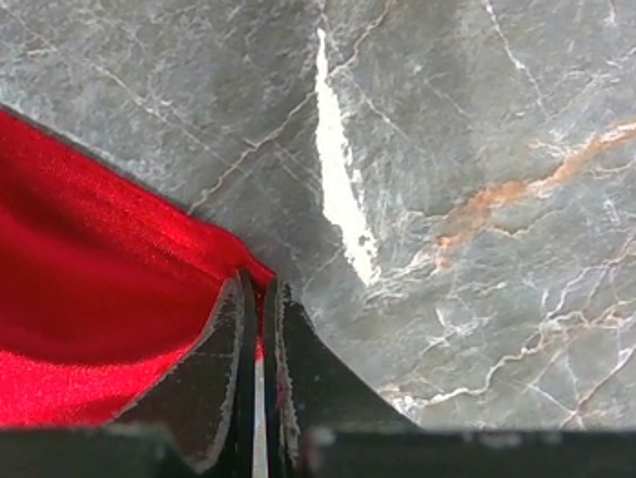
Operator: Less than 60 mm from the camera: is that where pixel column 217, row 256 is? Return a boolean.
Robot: false
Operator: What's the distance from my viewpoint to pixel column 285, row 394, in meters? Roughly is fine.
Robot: Pixel column 285, row 394 is at a depth of 0.09 m.
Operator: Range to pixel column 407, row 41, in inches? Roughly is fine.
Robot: Seen from the camera, pixel column 407, row 41 lies at a depth of 5 in.
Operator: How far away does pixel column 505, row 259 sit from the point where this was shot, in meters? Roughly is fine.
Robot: Seen from the camera, pixel column 505, row 259 lies at a depth of 0.16 m.
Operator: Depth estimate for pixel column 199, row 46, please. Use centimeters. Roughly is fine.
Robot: The distance from the camera to pixel column 199, row 46 is 13 cm.
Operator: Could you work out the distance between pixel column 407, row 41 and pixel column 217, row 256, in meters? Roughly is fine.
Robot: The distance separating pixel column 407, row 41 and pixel column 217, row 256 is roughly 0.06 m.
